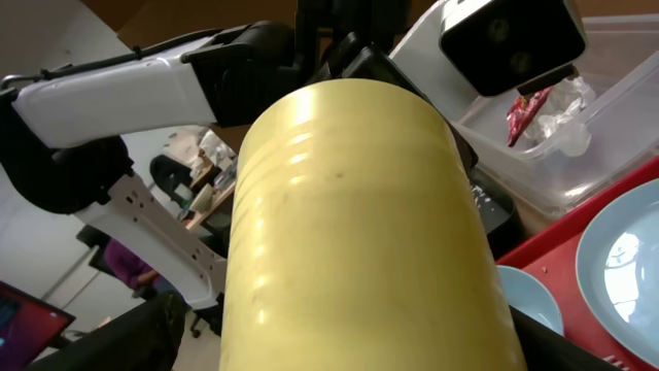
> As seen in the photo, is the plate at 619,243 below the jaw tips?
no
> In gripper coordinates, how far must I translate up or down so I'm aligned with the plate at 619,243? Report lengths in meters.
0.102 meters down
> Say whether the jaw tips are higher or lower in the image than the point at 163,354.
higher
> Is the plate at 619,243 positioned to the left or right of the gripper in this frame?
right
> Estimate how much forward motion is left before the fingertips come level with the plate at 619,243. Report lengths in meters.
around 0.181 meters
